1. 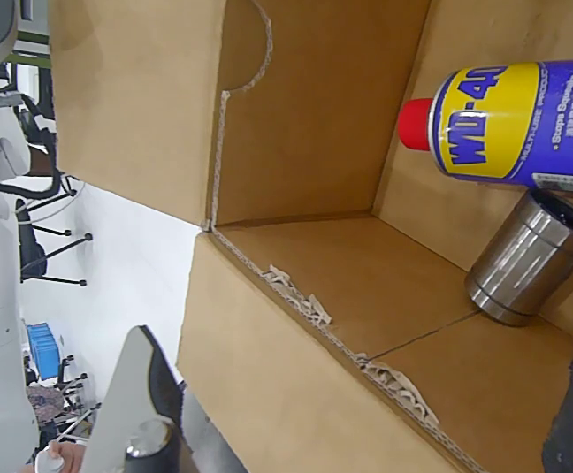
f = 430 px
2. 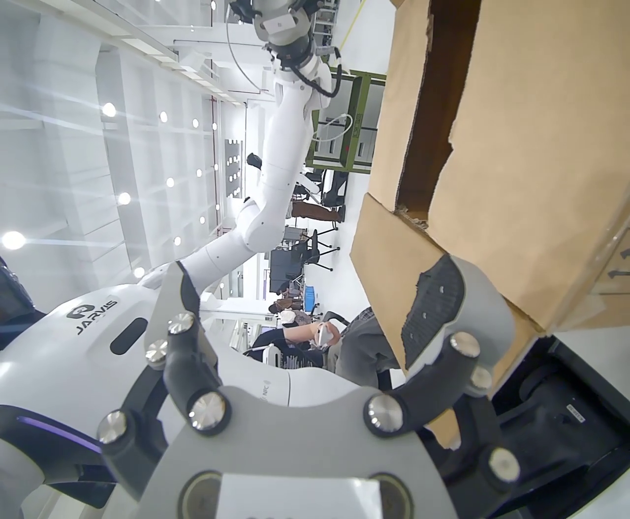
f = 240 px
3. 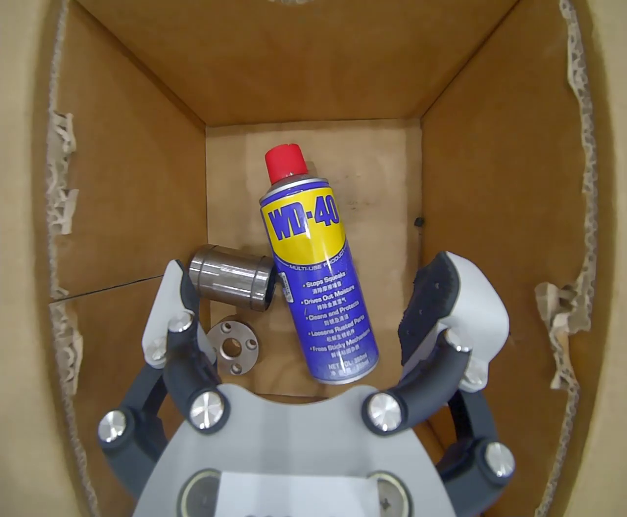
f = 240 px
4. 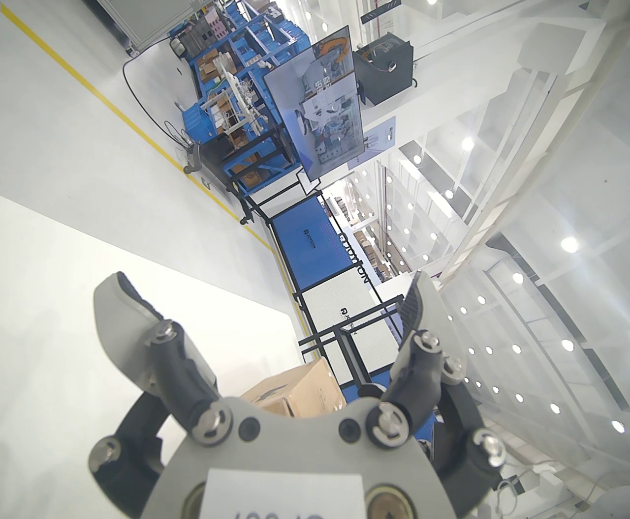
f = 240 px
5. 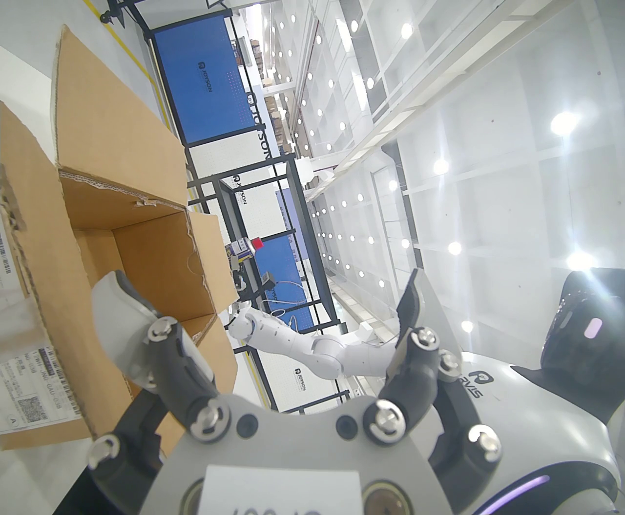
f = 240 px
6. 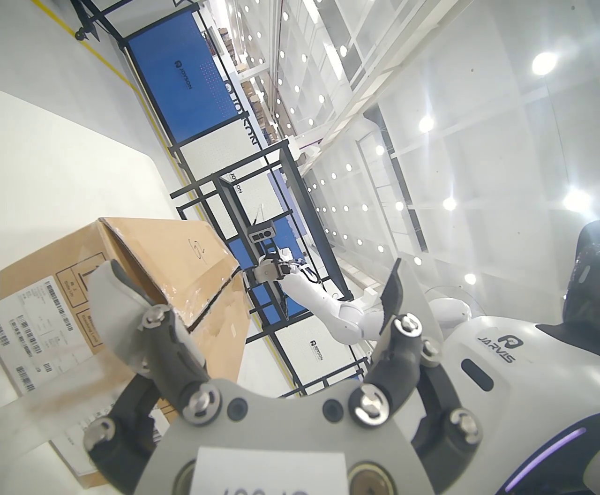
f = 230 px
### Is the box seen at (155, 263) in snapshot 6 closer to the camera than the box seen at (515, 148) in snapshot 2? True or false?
false

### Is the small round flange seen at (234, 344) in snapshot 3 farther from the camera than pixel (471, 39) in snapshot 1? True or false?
false

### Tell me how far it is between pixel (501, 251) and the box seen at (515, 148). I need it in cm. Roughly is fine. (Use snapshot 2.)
6

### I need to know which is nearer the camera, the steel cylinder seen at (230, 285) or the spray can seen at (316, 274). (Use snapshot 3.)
spray can

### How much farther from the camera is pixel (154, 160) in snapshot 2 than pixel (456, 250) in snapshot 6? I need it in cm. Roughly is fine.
70

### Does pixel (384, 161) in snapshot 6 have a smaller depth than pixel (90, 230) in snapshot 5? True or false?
false

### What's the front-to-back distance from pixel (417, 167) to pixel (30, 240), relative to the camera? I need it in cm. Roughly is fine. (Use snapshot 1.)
320

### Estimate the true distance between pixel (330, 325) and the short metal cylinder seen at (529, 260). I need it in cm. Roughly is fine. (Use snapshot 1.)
12

